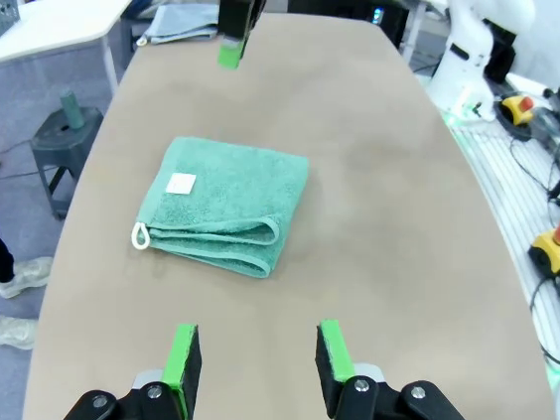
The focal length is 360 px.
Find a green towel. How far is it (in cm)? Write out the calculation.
Pixel: (223, 204)
Edge pixels: (151, 183), (291, 220)
Apparent size = √((291 − 151)² + (220 − 183)²) = 145 px
Actual size ≈ 17.8 cm
Depth = focal length × actual size / apparent size = 360 × 17.8 / 145 = 44.2 cm
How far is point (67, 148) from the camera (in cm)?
117.4
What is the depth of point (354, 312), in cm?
36.8
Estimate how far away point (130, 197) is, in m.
0.445
